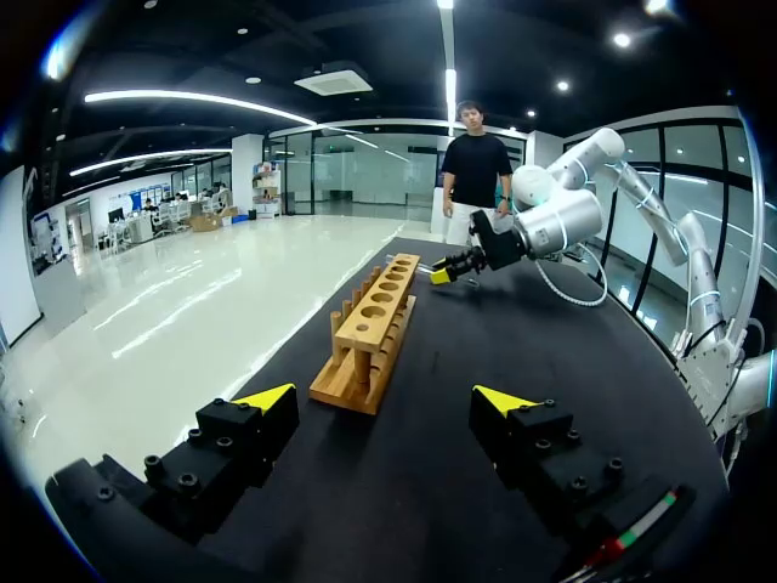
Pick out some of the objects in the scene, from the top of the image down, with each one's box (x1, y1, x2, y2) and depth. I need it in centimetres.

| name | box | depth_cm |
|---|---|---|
| cardboard box | [189, 214, 221, 232] | 457.4 |
| wooden test tube rack | [310, 254, 420, 415] | 20.5 |

